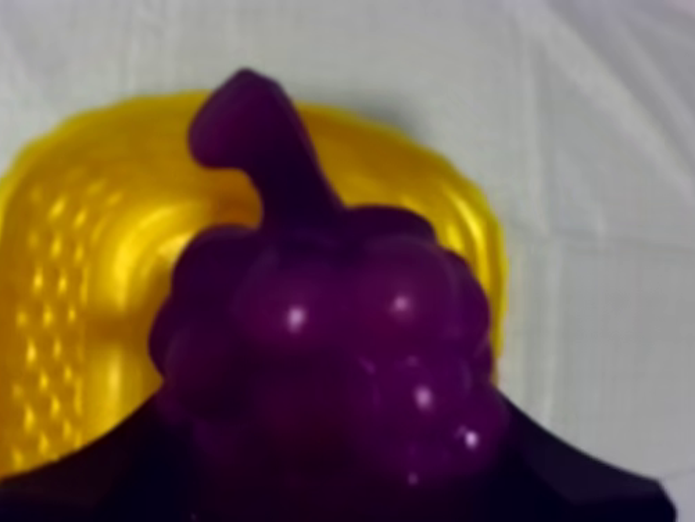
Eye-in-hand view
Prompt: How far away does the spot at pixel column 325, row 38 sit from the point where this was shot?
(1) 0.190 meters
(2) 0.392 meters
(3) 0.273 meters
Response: 3

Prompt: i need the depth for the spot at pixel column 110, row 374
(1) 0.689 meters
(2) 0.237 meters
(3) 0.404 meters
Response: 2

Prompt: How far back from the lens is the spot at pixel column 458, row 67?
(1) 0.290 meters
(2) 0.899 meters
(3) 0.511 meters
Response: 1

